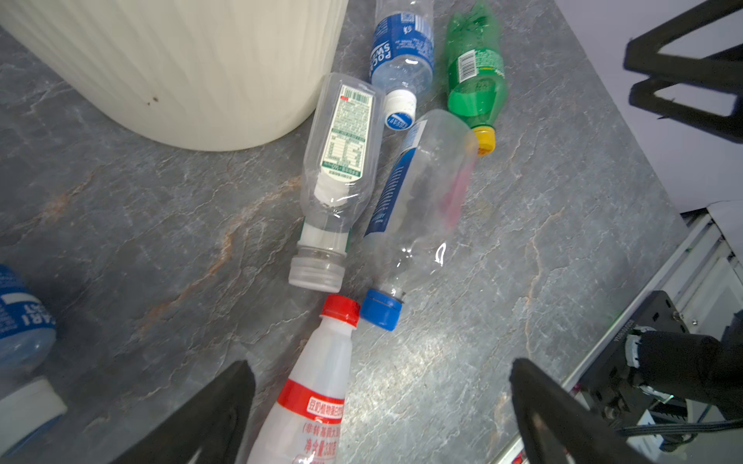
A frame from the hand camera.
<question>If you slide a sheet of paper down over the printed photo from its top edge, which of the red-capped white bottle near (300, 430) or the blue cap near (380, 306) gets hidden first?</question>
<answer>the blue cap</answer>
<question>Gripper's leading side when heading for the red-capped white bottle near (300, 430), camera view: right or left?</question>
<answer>left</answer>
